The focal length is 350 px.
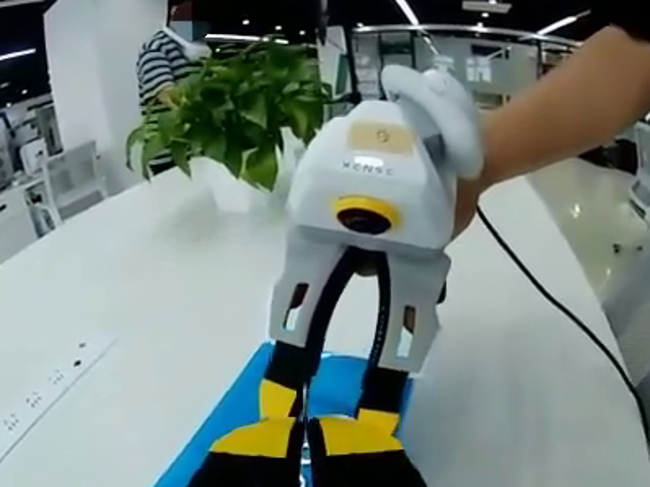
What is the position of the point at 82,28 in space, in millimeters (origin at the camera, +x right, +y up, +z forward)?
(-2153, 2024, 2084)

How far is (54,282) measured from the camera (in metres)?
0.48

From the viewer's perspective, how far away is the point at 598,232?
224.6 cm

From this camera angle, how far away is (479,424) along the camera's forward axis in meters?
0.23

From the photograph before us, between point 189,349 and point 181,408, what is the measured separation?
8.0 centimetres

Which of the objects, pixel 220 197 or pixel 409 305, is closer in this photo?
pixel 409 305

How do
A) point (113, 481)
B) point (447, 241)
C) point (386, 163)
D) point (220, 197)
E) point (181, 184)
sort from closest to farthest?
1. point (386, 163)
2. point (447, 241)
3. point (113, 481)
4. point (220, 197)
5. point (181, 184)

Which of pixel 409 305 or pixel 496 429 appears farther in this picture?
pixel 496 429

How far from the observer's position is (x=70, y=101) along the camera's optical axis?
2.44 meters

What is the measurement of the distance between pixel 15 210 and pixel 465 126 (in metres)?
2.63

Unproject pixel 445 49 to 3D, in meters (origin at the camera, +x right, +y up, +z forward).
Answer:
(2.198, 3.485, 5.204)

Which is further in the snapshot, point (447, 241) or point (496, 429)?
point (496, 429)

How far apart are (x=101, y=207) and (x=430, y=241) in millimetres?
1016

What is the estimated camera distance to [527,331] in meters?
0.32

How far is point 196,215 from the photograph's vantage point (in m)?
0.69

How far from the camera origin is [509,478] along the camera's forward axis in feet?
0.59

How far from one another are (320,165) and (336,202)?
0.02 metres

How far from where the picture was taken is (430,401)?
0.26m

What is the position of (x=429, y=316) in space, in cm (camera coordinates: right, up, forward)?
(5.4, -3.7, 16.8)

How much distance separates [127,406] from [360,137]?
30.9 centimetres

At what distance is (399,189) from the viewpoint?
0.405 feet

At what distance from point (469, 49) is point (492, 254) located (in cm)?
623.7

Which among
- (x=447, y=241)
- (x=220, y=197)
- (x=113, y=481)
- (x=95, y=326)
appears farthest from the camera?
(x=220, y=197)
